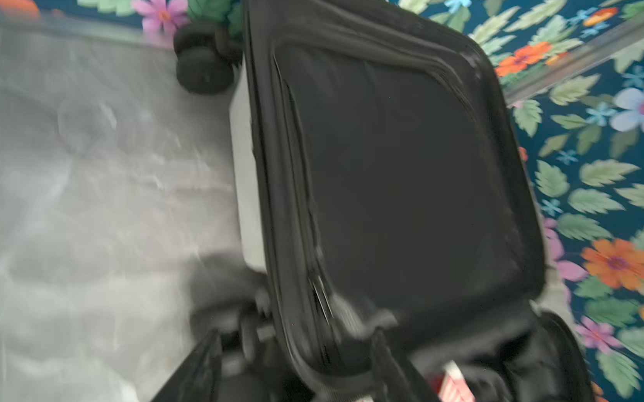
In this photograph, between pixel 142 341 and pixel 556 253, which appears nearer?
pixel 142 341

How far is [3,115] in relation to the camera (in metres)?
0.195

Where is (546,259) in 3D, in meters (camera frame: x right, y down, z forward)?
(0.273, 0.067, 0.342)

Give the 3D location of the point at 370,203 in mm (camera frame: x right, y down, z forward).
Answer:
(45, 2, 252)

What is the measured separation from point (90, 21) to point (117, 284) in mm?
251

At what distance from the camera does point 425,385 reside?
0.070 metres

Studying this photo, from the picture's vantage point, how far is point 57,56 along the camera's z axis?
0.730 ft

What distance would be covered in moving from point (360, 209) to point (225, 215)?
13.9 cm

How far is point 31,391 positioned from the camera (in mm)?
174

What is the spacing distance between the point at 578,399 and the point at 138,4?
62.7 cm

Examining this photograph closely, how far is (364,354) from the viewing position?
19.8cm

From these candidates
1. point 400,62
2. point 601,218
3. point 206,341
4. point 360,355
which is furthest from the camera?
point 601,218

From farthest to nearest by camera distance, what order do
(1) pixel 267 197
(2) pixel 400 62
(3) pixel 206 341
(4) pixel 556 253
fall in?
(4) pixel 556 253
(2) pixel 400 62
(1) pixel 267 197
(3) pixel 206 341

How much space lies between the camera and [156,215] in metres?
0.236

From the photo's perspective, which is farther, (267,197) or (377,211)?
(377,211)

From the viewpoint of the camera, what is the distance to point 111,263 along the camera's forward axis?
212mm

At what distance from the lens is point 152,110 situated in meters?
0.253

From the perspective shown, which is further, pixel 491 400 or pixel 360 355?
pixel 491 400

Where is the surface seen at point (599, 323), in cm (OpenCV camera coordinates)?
(54.2, 22.3, 56.2)

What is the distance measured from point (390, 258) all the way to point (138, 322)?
22.8 centimetres

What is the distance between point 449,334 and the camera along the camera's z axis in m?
0.238

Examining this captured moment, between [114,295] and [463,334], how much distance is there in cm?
30.6

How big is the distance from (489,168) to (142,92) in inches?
16.72
